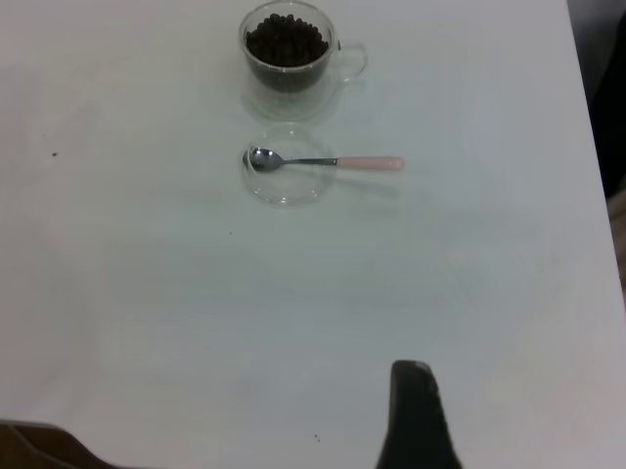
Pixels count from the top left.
Question: Is the spot at (506, 93) or is the spot at (234, 399) the farther one from the camera?
Answer: The spot at (506, 93) is further.

Question: Is the spot at (524, 16) or is the spot at (352, 320) the farther one from the camera?
Answer: The spot at (524, 16) is further.

Question: Is the spot at (424, 316) or is the spot at (73, 70) the farther one from the camera?
Answer: The spot at (73, 70) is further.

